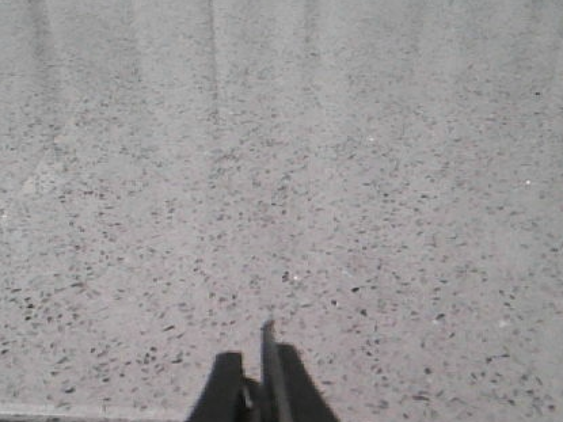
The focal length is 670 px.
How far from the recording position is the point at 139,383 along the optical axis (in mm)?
191

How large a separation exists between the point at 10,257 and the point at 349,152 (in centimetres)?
15.1

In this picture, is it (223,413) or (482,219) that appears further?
(482,219)

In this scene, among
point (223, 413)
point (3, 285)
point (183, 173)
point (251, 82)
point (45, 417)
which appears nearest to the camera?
point (223, 413)

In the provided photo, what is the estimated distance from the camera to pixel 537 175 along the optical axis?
28.9 centimetres

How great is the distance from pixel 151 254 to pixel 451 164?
0.137m

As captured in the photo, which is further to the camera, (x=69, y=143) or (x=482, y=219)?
(x=69, y=143)

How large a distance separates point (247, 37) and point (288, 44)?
0.097 ft

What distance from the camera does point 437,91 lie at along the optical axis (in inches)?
14.17

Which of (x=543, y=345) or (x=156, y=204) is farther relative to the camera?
(x=156, y=204)

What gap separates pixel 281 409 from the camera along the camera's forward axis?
91mm

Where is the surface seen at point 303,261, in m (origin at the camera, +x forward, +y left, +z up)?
(0.238, -0.008, -0.018)

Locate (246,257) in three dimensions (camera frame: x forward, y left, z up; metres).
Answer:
(0.240, 0.013, -0.017)

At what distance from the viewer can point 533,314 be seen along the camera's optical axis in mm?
219

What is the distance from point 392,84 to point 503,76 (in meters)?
0.063

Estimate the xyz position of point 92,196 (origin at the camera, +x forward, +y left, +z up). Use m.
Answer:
(0.272, 0.078, 0.006)

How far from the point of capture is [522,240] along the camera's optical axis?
251mm

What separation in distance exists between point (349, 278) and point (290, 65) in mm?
193

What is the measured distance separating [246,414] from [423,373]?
4.50 inches

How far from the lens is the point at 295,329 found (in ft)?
0.690

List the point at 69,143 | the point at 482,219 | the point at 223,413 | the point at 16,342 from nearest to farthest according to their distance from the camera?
the point at 223,413 < the point at 16,342 < the point at 482,219 < the point at 69,143

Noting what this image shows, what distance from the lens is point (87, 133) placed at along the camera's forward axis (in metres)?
0.317

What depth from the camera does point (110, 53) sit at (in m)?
0.405
